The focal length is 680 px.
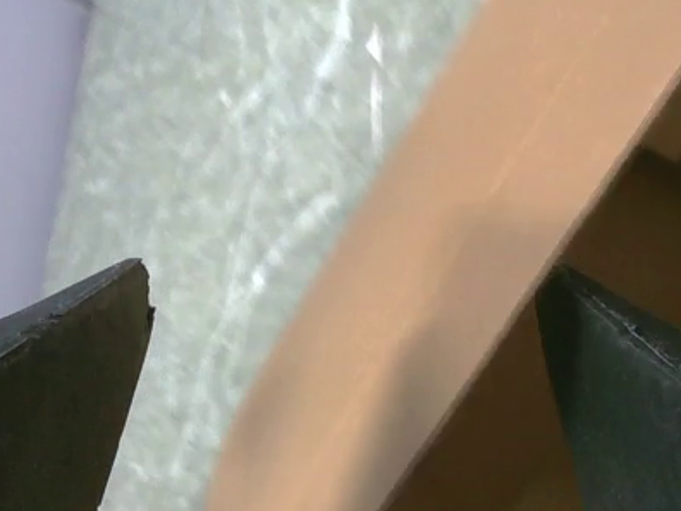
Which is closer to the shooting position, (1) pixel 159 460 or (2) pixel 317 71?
(2) pixel 317 71

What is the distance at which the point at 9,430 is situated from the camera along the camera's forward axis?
96 mm

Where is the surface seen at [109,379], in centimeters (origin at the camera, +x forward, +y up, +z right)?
(13.1, -2.3, -4.3)

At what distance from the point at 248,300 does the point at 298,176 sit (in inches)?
3.89

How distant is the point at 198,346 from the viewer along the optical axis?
0.541 meters

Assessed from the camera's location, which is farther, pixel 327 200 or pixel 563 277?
pixel 327 200

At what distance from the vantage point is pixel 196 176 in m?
0.596

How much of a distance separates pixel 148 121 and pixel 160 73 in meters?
0.053

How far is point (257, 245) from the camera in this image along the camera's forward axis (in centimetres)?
51.5

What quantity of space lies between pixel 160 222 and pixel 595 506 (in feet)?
1.819

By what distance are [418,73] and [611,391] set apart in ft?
1.156

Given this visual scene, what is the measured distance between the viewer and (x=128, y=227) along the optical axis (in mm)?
668

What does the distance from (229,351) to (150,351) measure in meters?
0.113

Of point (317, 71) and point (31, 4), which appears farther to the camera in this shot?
point (31, 4)

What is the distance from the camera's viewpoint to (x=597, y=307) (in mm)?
113

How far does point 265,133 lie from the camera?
0.536 metres

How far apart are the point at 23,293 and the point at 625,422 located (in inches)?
31.84

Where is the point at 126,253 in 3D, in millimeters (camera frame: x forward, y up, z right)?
(659, 3, -205)

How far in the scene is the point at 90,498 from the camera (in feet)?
0.408

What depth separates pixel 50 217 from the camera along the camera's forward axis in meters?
0.833

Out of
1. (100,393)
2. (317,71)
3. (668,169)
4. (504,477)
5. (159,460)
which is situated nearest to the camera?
(100,393)

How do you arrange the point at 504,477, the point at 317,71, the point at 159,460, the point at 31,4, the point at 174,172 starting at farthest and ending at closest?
the point at 31,4, the point at 174,172, the point at 159,460, the point at 317,71, the point at 504,477

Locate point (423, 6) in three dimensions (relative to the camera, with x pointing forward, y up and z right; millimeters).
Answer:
(439, 167, 56)
